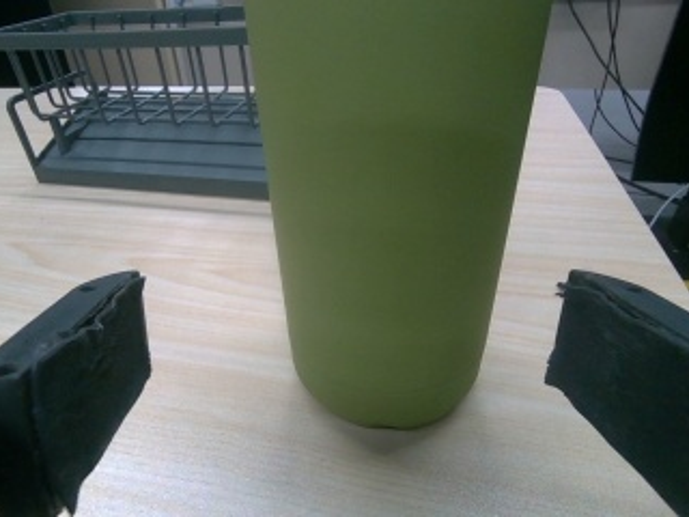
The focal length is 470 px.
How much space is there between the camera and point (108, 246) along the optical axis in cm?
26.3

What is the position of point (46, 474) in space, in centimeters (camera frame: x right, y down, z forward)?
(-3.9, 2.9, 5.8)

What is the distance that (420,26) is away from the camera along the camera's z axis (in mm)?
92

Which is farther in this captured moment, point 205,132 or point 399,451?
point 205,132

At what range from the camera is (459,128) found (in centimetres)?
10.6

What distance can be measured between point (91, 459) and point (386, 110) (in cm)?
8.6

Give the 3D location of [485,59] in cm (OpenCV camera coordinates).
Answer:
(2.9, -4.1, 9.8)

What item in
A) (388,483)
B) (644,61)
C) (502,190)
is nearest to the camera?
(502,190)

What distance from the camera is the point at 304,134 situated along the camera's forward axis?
4.36 inches

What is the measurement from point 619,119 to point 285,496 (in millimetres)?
1790

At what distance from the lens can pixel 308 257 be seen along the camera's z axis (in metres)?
0.132

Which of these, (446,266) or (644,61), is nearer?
(446,266)

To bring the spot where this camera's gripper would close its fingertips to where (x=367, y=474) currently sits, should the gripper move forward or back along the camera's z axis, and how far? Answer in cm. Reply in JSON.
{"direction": "forward", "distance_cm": 3.9}

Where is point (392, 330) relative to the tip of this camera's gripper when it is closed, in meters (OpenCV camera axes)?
(0.015, 0.014, 0.025)

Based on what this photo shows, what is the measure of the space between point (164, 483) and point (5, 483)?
0.101 meters

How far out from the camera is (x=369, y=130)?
10.5 cm

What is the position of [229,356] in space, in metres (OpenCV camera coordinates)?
(-0.049, 0.041, 0.193)

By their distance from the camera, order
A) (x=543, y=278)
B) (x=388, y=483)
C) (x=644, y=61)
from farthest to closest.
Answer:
(x=644, y=61), (x=543, y=278), (x=388, y=483)

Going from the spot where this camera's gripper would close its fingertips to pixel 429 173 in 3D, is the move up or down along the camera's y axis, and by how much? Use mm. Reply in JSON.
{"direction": "up", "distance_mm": 26}

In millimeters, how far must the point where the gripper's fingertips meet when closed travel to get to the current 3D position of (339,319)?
29

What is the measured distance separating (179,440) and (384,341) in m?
0.083

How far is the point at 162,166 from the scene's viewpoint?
31.4cm

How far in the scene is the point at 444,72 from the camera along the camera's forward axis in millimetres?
98

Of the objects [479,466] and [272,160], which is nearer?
[272,160]

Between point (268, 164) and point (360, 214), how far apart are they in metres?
0.032

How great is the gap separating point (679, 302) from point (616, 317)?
0.557ft

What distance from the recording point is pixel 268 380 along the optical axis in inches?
7.19
